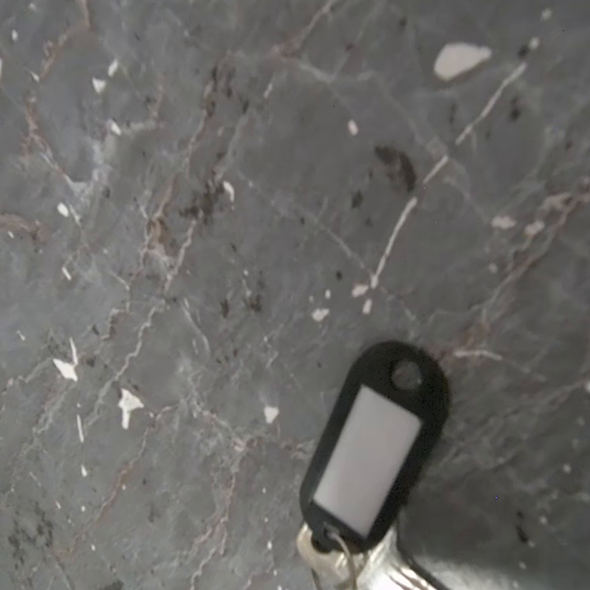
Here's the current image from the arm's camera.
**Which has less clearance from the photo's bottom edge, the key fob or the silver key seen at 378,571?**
The silver key

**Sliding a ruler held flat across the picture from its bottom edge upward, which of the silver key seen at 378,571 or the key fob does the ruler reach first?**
The silver key

